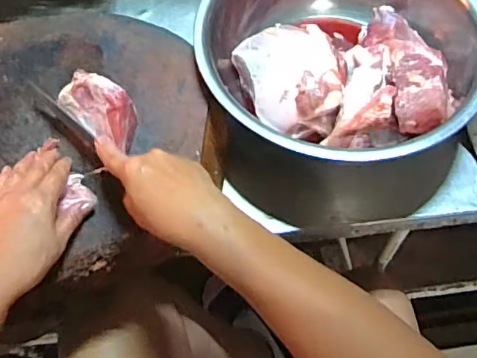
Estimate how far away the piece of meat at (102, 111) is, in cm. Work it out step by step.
Edges: (63, 86), (133, 138)
Actual size: about 9.7 cm
Apparent size = sqrt((133 - 63)^2 + (138 - 86)^2) = 87 px
Focal length: about 500 px
Distance from the camera = focal length * actual size / apparent size = 500 * 9.7 / 87 = 55.7 cm
